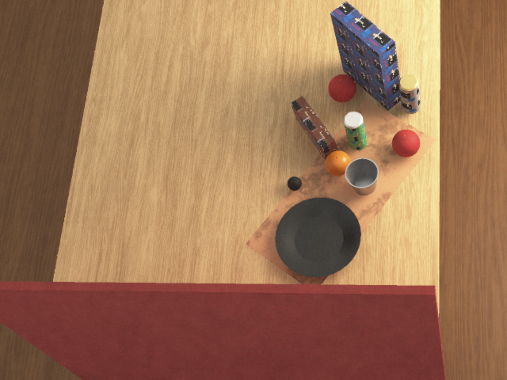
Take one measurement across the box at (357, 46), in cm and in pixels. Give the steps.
Real size ≈ 24.1 cm
Edge pixels: (332, 23), (398, 82)
Size in the image = sqrt((398 - 332)^2 + (82 - 23)^2) = 89 px
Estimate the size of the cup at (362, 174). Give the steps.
Real size ≈ 10.1 cm
Edge pixels: (362, 157), (362, 195)
Size in the image = 195 - 157 = 38 px
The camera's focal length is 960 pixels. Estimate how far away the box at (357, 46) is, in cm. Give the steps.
Distance from the camera = focal length * real size / size in the image = 960 * 24.1 / 89 = 260.0 cm
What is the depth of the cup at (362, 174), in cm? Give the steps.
Distance from the camera = focal length * real size / size in the image = 960 * 10.1 / 38 = 255.2 cm
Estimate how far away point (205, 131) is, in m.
2.829
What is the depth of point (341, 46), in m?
2.675
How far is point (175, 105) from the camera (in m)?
2.890
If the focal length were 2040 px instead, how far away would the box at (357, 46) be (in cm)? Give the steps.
Distance from the camera = focal length * real size / size in the image = 2040 * 24.1 / 89 = 552.4 cm
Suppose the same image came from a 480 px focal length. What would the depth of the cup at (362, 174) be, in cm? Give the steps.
Distance from the camera = focal length * real size / size in the image = 480 * 10.1 / 38 = 127.6 cm
